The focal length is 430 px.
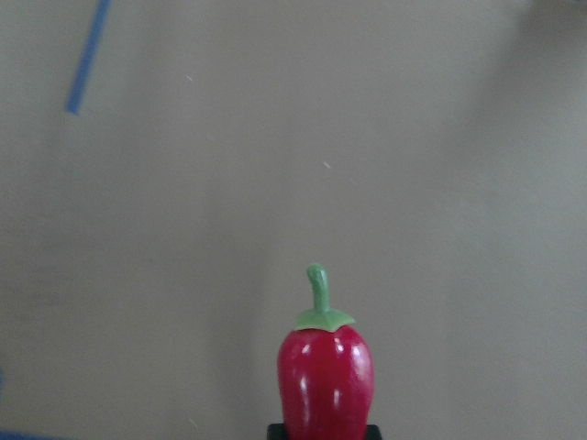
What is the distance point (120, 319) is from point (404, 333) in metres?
0.175

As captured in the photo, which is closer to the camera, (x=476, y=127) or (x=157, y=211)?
(x=157, y=211)

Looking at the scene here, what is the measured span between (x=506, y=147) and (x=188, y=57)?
0.245 m

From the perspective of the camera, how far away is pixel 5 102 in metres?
0.301

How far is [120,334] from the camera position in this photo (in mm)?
258

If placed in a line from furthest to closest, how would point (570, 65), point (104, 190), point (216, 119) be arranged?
point (570, 65)
point (216, 119)
point (104, 190)

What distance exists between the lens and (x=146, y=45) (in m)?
0.321

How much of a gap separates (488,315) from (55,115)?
323 millimetres

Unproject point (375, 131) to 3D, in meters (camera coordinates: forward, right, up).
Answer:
(0.310, 0.059, 0.066)

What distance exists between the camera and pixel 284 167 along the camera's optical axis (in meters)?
0.298

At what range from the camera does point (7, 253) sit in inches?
10.59

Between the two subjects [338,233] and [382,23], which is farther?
[382,23]

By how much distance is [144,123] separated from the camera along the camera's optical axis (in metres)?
0.302

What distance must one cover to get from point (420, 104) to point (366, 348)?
0.228 m

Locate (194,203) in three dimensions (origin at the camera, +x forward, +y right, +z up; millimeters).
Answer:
(286, -66, 13)

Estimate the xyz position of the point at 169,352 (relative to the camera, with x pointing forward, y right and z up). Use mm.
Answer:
(257, -75, -78)

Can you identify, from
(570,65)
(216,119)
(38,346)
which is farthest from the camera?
(570,65)

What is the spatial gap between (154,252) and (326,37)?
0.687ft

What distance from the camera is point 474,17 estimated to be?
0.349 meters

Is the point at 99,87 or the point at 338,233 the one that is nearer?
the point at 338,233

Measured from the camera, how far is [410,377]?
25.8 cm

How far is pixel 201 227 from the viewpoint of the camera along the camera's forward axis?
28.1 cm

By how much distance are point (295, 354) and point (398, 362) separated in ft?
0.473
